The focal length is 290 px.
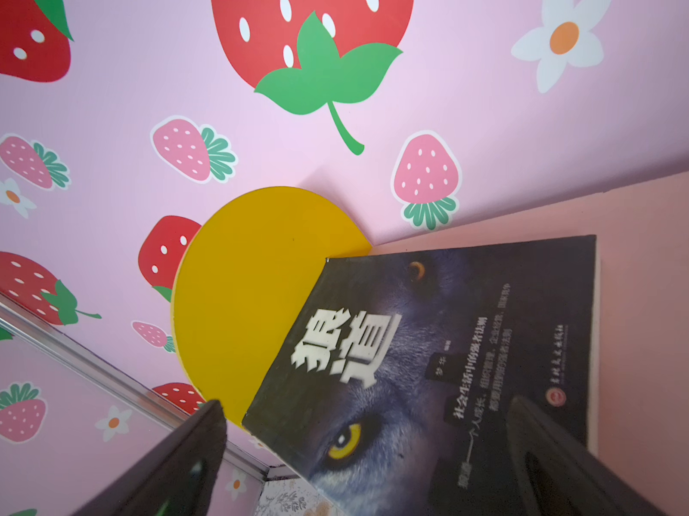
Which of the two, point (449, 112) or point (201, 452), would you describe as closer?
point (201, 452)

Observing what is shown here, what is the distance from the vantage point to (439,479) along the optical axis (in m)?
0.113

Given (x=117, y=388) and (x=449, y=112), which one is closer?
(x=449, y=112)

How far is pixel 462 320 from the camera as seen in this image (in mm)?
150

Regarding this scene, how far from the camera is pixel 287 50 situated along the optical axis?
0.254 m

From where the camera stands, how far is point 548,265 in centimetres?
13.7

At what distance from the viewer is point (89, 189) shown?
0.413 metres

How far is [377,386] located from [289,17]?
0.272 meters

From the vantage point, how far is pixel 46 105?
1.163 ft

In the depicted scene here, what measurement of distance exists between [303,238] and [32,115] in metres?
0.366

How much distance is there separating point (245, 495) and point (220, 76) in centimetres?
93.5

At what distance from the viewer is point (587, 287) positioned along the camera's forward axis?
12.2 centimetres

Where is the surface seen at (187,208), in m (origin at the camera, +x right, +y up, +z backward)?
(-0.200, 0.061, -0.389)

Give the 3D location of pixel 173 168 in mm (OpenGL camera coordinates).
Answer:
(-200, 100, -359)

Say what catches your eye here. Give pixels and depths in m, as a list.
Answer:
- book (450,348): 0.145 m

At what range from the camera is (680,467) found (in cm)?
8.1

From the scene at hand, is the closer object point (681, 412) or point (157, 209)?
point (681, 412)
